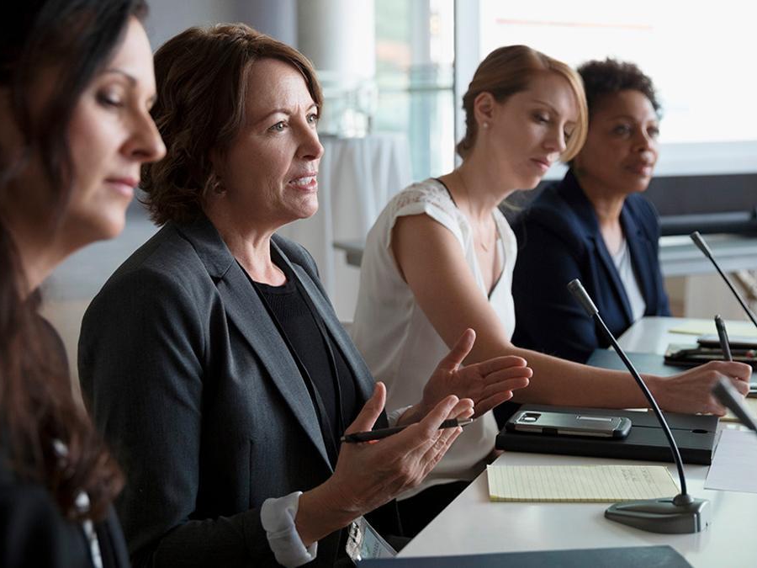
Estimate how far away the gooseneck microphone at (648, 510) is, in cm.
128.6
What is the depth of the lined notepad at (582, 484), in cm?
144.9
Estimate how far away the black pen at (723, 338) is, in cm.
194.6
